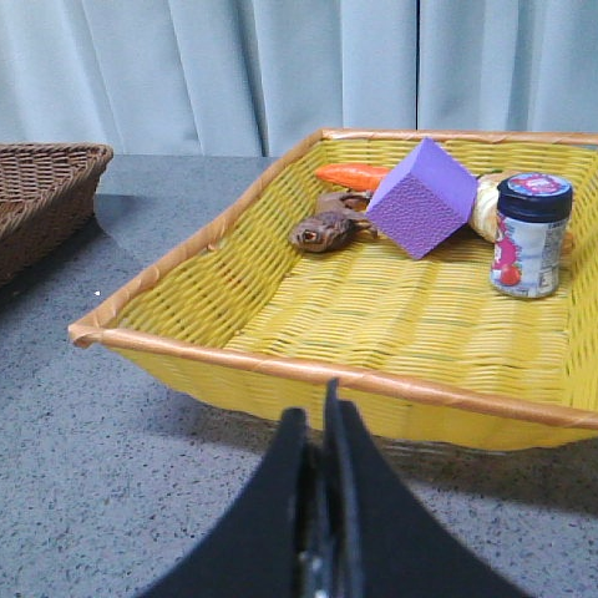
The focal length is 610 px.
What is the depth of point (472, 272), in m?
0.483
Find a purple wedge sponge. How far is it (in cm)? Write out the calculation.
Pixel: (422, 197)
Edge pixels: (390, 239), (459, 162)
Size in the image = √((459 - 390)² + (239 - 162)²) = 103 px
Physical size ≈ 8.2 cm
Distance = focal length × physical size / size in the image = 610 × 8.2 / 103 = 48.6 cm
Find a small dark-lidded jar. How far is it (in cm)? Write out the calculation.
Pixel: (530, 236)
Edge pixels: (526, 298), (537, 173)
Size in the image = √((537 - 526)² + (298 - 173)²) = 125 px
Physical size ≈ 8.8 cm
Distance = focal length × physical size / size in the image = 610 × 8.8 / 125 = 42.9 cm
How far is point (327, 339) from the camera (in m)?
0.417
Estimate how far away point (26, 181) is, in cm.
67.1
